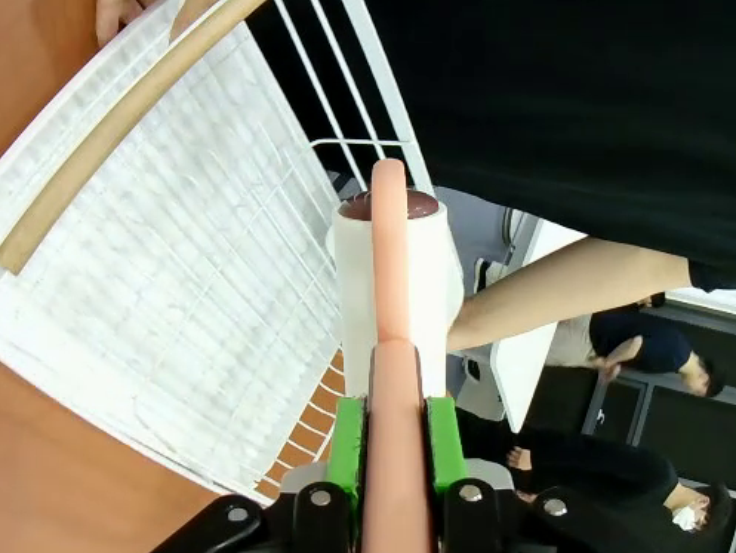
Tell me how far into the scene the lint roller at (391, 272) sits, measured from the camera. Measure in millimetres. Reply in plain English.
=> Along the camera's viewing axis, the lint roller at (391, 272) is 168 mm out.
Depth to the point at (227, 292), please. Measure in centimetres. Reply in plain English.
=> The camera is separated from the point at (227, 292) by 48 cm.
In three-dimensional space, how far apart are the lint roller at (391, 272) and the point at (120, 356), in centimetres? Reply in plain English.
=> The estimated distance from the point at (120, 356) to the lint roller at (391, 272) is 31 cm.
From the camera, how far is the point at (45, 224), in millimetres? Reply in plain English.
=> In this image, the depth of the point at (45, 224) is roughly 199 mm.
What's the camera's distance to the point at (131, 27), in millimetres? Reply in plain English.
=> The point at (131, 27) is at a depth of 330 mm.
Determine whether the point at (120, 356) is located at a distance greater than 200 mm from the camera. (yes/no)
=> Yes.
